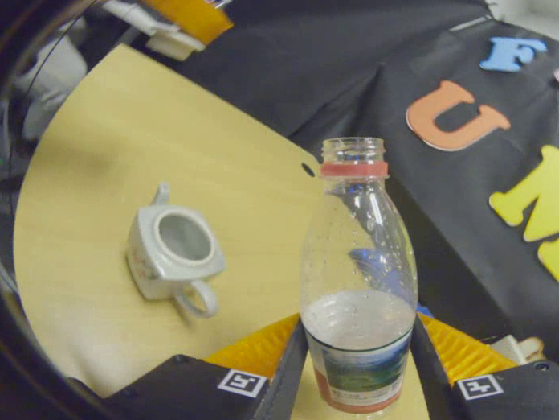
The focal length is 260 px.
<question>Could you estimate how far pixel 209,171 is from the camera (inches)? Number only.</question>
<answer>16</answer>
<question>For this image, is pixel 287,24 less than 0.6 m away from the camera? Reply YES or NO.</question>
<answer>NO.</answer>
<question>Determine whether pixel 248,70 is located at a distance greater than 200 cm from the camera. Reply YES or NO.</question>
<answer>NO.</answer>
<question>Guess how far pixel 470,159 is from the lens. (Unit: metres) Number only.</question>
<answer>0.60</answer>
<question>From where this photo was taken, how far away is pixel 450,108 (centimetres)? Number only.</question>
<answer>71</answer>
